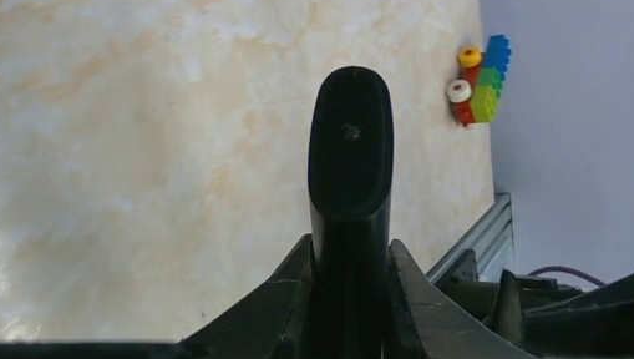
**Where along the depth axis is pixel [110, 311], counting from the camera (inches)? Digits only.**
10.5

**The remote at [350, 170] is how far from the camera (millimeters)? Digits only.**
98

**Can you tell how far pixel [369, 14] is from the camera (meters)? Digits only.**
0.481

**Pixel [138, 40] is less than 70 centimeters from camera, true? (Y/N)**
Y

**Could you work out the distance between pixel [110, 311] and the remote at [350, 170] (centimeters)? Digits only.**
21.0

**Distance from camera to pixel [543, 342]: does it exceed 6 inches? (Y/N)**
Y

